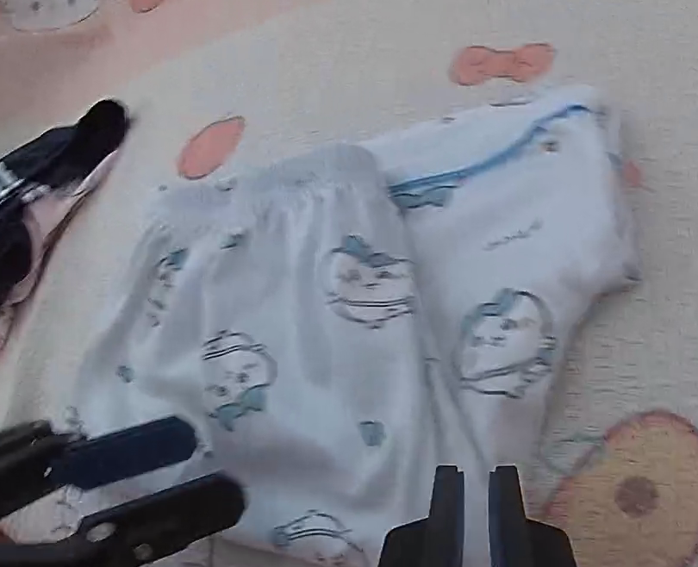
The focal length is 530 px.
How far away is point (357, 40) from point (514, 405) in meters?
0.246

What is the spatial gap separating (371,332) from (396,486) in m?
0.047

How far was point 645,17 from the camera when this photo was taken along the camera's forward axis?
0.209 metres

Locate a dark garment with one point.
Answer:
(13,214)

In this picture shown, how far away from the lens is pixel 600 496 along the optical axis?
0.129m

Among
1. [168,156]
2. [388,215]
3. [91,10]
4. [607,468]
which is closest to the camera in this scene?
[607,468]

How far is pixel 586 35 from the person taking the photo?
218mm

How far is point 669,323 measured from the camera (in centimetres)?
14.2

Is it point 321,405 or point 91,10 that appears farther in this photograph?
point 91,10

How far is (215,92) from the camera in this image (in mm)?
354

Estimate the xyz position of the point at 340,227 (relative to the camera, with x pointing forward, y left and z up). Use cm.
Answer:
(18.7, 0.3, 2.0)

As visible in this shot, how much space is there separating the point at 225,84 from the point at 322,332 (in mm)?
255

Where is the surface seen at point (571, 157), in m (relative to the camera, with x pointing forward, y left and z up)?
(0.177, -0.079, 0.048)

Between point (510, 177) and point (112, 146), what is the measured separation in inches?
13.56

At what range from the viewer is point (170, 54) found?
17.77 inches

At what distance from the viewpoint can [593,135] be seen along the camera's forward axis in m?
0.177

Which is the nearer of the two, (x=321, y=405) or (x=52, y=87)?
(x=321, y=405)

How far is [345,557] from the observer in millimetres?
138
